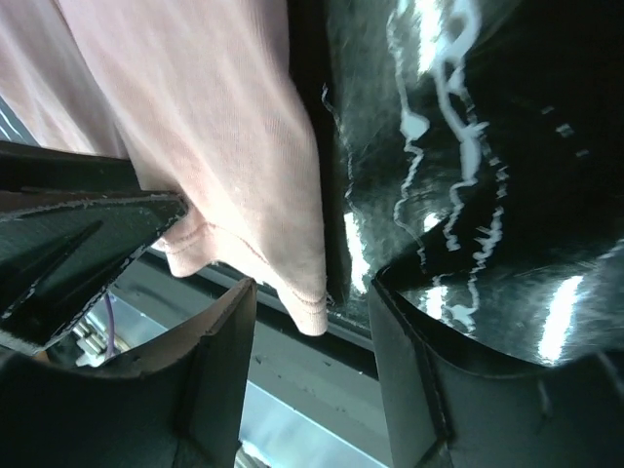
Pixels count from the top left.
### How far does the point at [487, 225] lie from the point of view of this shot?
about 10.3 centimeters

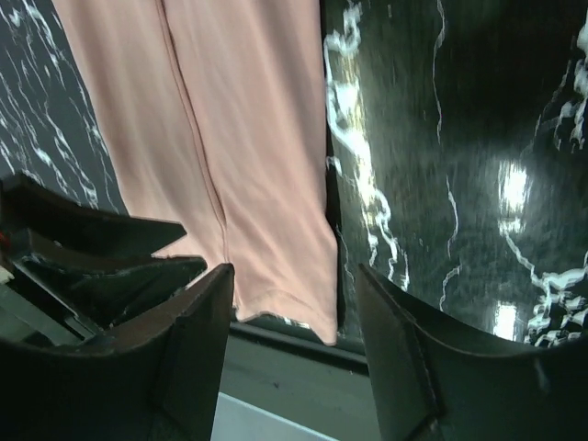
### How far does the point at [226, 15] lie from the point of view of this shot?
about 21.1 centimeters

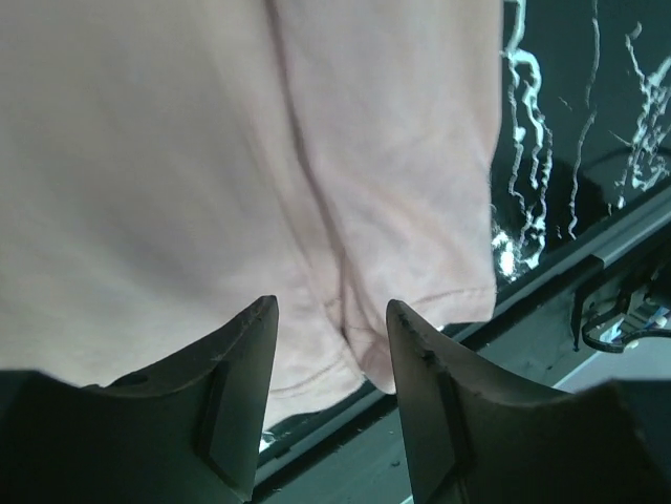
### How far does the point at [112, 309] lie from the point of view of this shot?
about 15.1 centimeters

